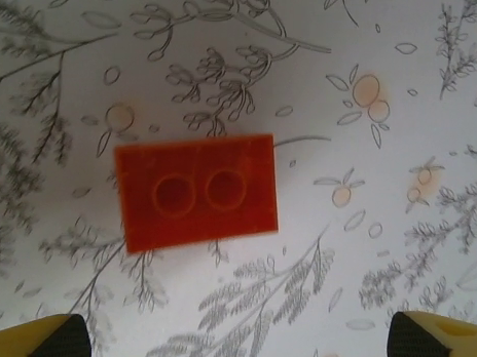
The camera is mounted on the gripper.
(1) What depth would a depth sensor at the camera report for the square orange plastic brick @ (x=196, y=190)?
Solution: about 121 mm
(2) Should the hand be moved left or right to match up with the square orange plastic brick @ (x=196, y=190)?
Solution: left
(3) Along the tool's up/down axis, how far is the square orange plastic brick @ (x=196, y=190) from the gripper's pointing line?
Solution: up: 18 mm
